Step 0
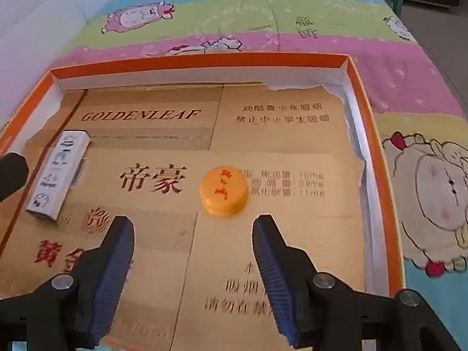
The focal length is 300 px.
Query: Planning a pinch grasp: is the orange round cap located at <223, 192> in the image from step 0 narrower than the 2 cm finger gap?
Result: Nope
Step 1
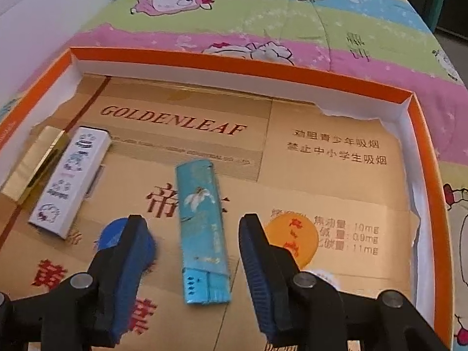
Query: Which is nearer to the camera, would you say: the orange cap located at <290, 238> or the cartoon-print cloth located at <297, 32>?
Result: The orange cap
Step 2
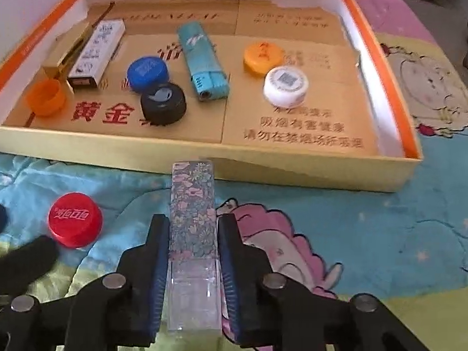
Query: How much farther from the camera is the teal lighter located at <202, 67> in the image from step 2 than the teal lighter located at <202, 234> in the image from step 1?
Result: 5.9 cm
